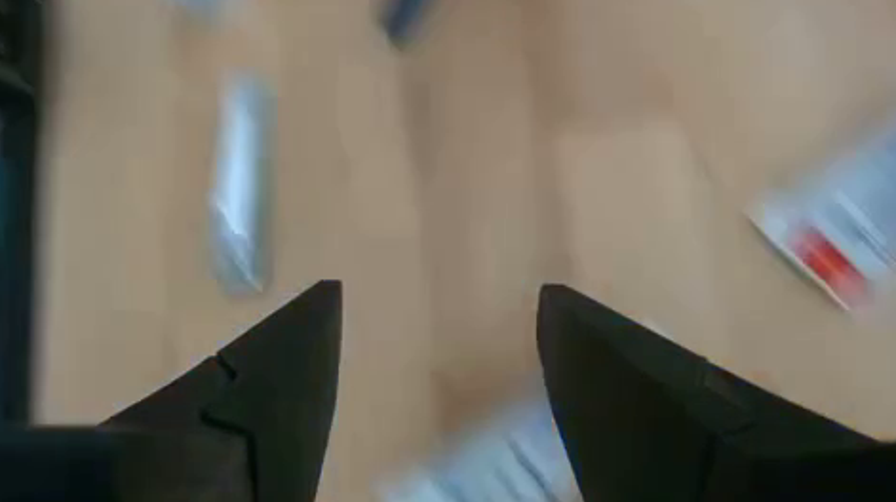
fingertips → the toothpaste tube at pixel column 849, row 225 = 14.4 centimetres
